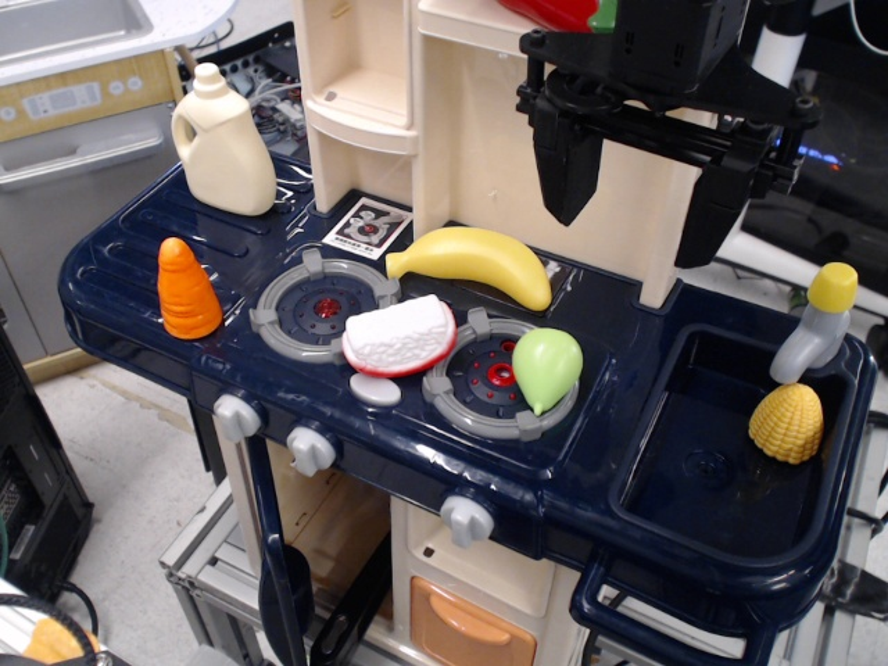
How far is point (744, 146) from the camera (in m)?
0.27
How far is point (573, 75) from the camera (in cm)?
29.7
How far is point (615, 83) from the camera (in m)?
0.28
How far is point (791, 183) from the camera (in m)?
0.27
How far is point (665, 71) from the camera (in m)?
0.26
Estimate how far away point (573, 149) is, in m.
0.31
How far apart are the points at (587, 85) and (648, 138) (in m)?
0.03
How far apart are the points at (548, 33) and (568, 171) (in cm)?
4.8
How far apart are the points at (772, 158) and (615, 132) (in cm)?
5.3
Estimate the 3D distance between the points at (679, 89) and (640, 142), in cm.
3.1
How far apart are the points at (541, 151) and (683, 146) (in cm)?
5.1
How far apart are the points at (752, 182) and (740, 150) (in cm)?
1.1
